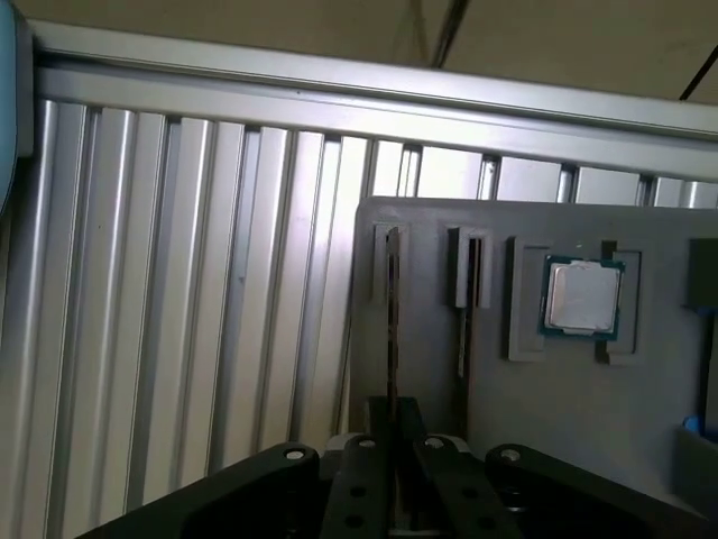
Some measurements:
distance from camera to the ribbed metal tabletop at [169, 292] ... 22.1 centimetres
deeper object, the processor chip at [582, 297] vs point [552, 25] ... point [552, 25]
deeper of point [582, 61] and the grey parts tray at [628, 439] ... point [582, 61]
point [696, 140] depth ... 21.8 centimetres
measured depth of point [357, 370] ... 21.6 centimetres
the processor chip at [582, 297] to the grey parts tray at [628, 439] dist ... 7.9 centimetres
